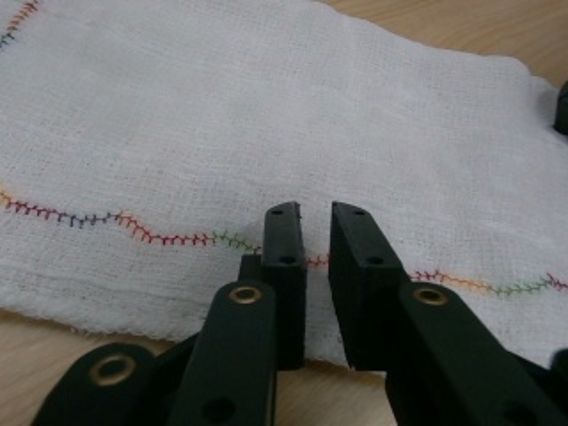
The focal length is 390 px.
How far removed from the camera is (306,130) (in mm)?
148

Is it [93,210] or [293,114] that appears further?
[293,114]

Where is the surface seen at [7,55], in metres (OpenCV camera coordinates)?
(-0.099, -0.056, 0.134)

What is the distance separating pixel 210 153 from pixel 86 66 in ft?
0.192

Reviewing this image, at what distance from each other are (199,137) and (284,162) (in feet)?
0.104

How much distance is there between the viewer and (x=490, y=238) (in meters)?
0.131

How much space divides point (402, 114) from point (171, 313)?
0.126m

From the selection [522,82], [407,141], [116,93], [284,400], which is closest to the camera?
[284,400]

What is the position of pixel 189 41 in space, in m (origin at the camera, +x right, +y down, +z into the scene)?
(-0.038, -0.069, 0.154)

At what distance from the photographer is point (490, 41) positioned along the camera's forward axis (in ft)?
0.672

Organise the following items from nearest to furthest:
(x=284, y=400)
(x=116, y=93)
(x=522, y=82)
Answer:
(x=284, y=400)
(x=116, y=93)
(x=522, y=82)

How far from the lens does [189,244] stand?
11.6 centimetres

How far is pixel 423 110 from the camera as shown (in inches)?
6.69

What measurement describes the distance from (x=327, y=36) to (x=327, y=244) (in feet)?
0.337

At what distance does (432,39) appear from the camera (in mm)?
194

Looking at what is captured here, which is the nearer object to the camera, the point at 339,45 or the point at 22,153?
the point at 22,153

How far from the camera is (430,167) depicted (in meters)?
0.155

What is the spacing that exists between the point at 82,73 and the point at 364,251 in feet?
0.403

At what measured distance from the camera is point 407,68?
17.7 centimetres

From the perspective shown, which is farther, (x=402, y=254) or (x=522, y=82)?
(x=522, y=82)

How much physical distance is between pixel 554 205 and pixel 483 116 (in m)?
0.048

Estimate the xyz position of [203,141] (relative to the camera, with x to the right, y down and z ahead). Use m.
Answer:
(-0.029, -0.025, 0.135)

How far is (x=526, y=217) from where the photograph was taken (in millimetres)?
152
